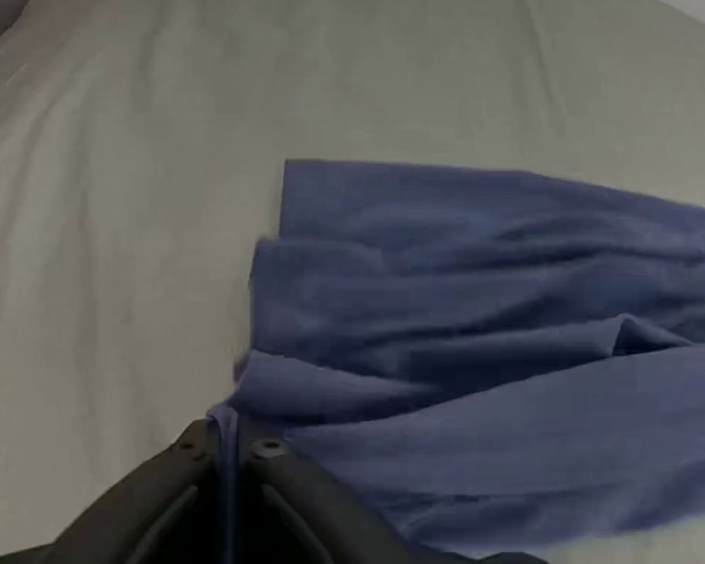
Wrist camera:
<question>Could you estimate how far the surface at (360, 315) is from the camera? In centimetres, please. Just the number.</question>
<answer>17.3</answer>
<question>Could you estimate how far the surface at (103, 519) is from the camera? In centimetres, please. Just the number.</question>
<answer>5.7</answer>
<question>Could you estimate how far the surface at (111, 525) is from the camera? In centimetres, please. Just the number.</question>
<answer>5.6</answer>
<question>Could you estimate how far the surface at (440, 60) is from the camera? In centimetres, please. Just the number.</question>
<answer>27.0</answer>
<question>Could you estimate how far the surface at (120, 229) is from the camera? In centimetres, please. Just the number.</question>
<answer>18.8</answer>
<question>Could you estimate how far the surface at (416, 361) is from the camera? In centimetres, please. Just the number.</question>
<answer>16.7</answer>
